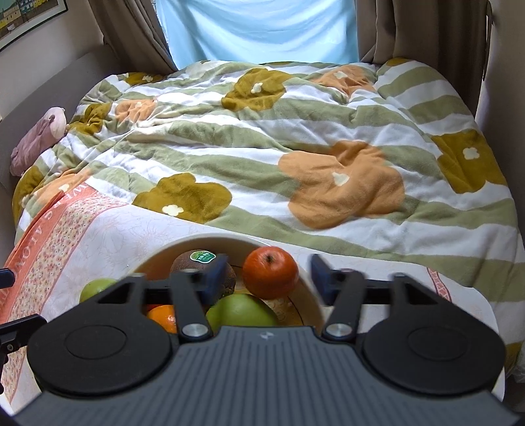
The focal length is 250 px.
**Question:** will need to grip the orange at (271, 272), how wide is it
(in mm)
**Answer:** Approximately 31 millimeters.

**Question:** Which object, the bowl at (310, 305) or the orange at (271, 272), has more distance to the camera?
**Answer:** It would be the bowl.

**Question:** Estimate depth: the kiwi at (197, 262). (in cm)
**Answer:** 17.7 centimeters.

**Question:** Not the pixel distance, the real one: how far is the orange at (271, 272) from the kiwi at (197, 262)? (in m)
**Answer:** Best guess: 0.079 meters.

